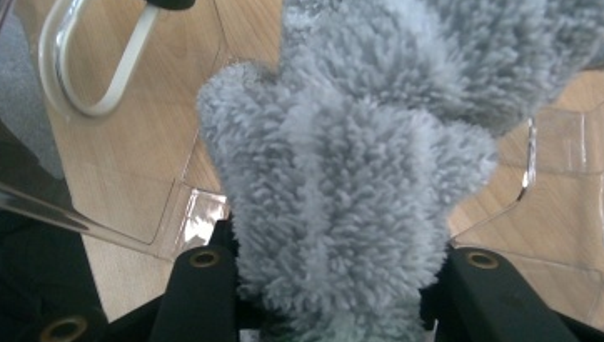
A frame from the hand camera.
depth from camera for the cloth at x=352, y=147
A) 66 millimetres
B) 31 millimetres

A) 66 millimetres

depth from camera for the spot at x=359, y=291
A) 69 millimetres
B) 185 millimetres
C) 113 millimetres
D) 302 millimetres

A) 69 millimetres

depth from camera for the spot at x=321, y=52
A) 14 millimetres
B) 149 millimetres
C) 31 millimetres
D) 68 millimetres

D) 68 millimetres

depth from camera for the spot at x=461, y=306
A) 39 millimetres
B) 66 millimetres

B) 66 millimetres

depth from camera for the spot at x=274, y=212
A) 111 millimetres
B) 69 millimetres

B) 69 millimetres

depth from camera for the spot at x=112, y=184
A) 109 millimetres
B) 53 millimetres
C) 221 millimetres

C) 221 millimetres

